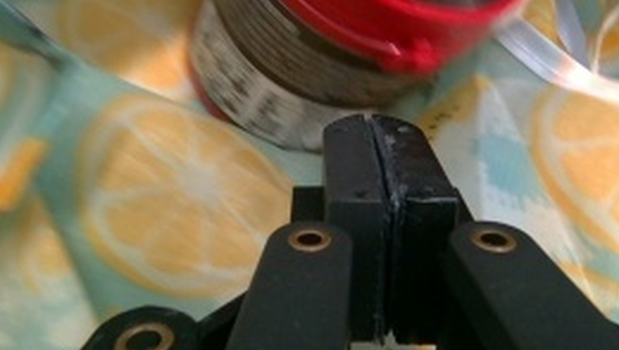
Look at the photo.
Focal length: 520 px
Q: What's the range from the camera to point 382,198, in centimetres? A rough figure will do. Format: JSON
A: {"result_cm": 8}
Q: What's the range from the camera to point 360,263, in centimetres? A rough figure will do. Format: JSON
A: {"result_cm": 8}
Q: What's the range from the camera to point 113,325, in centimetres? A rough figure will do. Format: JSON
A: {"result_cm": 6}
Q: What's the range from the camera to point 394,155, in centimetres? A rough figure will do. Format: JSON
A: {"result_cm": 9}
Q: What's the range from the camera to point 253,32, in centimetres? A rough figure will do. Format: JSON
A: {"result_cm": 11}
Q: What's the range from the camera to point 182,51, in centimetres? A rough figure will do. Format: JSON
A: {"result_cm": 15}
